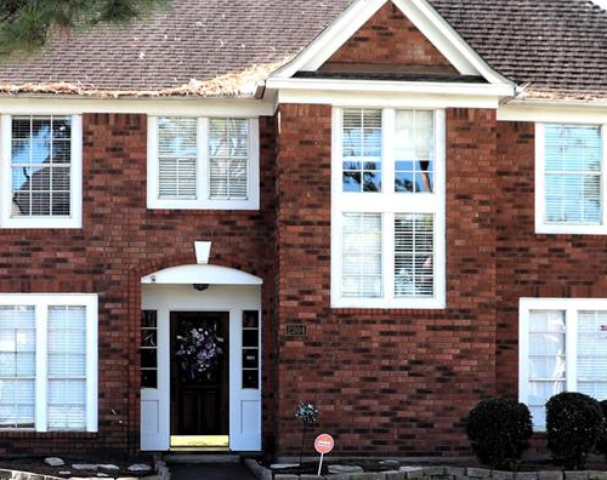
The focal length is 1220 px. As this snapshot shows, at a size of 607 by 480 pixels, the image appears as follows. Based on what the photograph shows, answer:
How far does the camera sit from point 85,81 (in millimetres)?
18090

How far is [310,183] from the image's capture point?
1712cm

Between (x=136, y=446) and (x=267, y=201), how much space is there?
4.09 meters

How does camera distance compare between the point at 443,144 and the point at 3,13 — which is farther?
the point at 443,144

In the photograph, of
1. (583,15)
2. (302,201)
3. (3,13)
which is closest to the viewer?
(3,13)

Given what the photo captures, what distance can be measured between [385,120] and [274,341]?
355 centimetres

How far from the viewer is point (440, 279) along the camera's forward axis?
17363mm

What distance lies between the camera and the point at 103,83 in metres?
18.1

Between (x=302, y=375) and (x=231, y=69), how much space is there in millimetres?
4914

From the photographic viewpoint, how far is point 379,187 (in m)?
17.4

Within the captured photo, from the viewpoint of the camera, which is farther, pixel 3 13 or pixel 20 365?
pixel 20 365

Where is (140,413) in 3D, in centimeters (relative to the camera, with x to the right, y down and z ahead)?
(-240, 256, 1789)

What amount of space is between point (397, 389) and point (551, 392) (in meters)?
2.65

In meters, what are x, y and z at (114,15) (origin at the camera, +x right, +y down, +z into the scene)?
(-1.82, -2.18, 11.72)

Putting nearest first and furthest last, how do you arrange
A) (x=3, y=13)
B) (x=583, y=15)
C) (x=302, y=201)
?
(x=3, y=13), (x=302, y=201), (x=583, y=15)

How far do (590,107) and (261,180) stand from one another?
505 centimetres

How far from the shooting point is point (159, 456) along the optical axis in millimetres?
17871

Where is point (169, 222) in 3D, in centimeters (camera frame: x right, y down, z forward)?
(-199, -26, 1799)

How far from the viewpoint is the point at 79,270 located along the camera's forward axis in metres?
17.8

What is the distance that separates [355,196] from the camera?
17269mm

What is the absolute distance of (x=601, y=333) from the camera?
18.5 m

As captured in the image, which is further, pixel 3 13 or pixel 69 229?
pixel 69 229

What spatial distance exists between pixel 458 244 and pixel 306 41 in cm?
438
